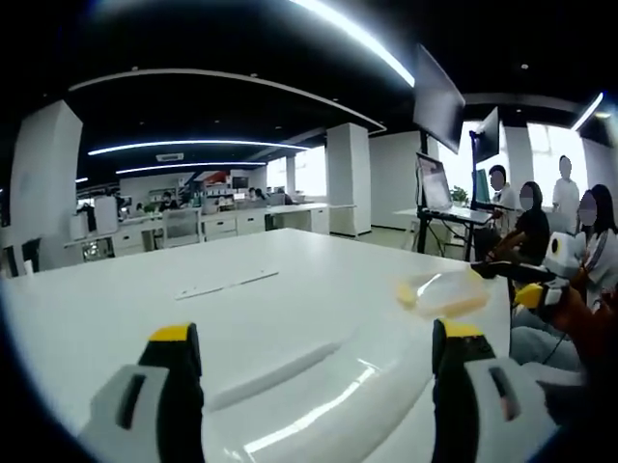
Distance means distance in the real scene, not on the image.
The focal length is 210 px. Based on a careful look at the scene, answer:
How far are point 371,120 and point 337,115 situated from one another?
30.09 inches

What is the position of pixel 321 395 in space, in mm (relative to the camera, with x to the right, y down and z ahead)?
(9, 188, 174)

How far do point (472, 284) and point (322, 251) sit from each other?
1.764 feet

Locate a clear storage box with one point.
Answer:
(441, 290)

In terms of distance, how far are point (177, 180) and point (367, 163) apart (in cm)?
586.2

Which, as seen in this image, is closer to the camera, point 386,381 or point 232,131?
point 386,381

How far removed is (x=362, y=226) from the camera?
4.620m

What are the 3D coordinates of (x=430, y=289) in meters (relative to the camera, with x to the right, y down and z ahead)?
(0.270, 0.137, 0.397)

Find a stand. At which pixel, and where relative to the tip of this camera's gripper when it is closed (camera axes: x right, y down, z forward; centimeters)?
(439, 188), offset (58.9, -24.4, 67.0)

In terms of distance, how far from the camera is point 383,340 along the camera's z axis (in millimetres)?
263

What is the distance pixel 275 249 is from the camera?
813 millimetres

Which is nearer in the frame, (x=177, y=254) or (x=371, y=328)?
(x=371, y=328)

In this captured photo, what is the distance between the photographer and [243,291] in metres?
0.446

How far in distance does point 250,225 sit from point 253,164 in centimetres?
402.4

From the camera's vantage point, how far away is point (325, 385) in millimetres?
190

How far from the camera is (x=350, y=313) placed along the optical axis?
13.88 inches

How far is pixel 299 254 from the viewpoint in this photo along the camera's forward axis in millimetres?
744

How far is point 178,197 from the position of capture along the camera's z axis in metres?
4.791

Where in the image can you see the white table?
[116,310]

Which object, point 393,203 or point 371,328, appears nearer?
point 371,328
